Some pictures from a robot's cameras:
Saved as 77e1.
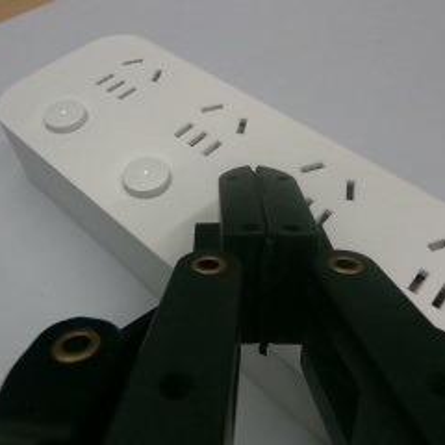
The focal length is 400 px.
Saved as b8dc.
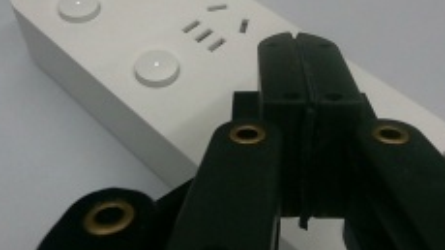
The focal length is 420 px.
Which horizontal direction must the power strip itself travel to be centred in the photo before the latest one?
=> left
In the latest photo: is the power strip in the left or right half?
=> left
